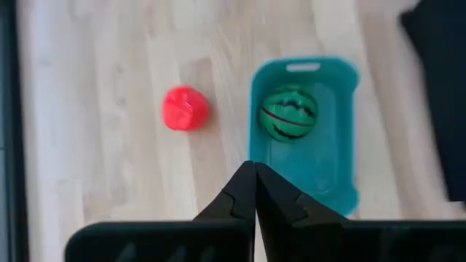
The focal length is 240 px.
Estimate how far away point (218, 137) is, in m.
0.31
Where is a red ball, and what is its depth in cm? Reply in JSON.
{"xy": [186, 109], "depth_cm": 26.7}
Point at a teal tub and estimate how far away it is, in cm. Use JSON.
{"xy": [344, 156], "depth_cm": 25.8}
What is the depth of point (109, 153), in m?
0.35
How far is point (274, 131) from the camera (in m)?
0.24
